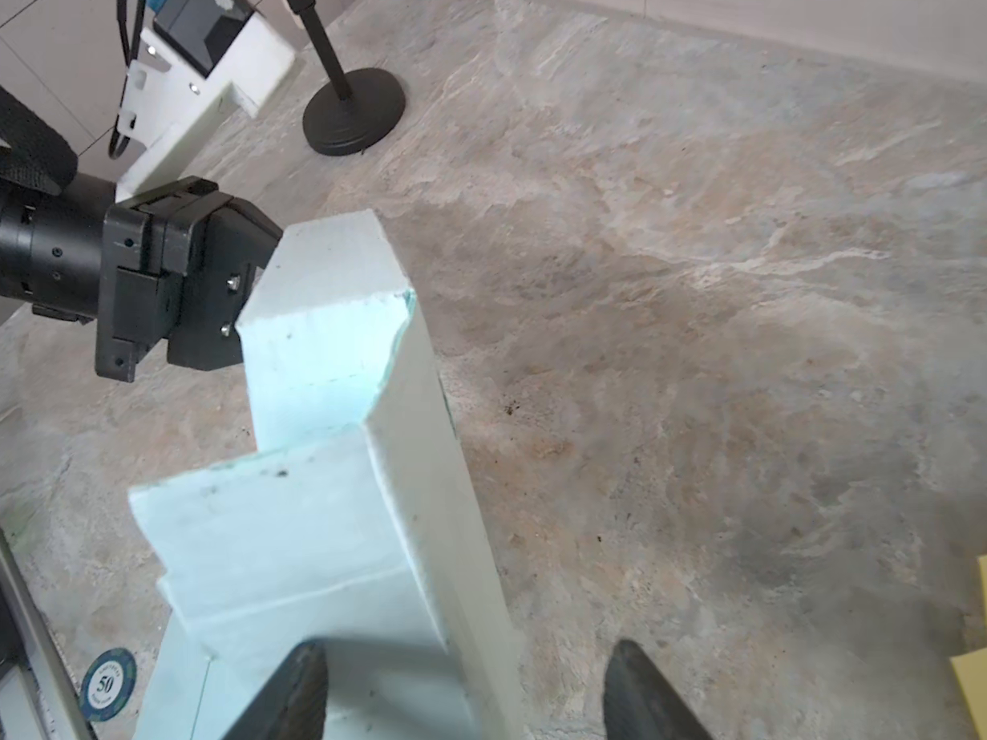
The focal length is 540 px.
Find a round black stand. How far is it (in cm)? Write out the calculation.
Pixel: (345, 125)
Edges: (306, 137), (401, 87)
Span in the image = √((401 − 306)² + (137 − 87)²) = 107 px
Physical span ≈ 11.2 cm
Depth = focal length × physical span / span in the image = 540 × 11.2 / 107 = 56.5 cm
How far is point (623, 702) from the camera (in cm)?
8.2
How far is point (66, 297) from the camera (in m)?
0.225
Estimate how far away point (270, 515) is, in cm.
8.1
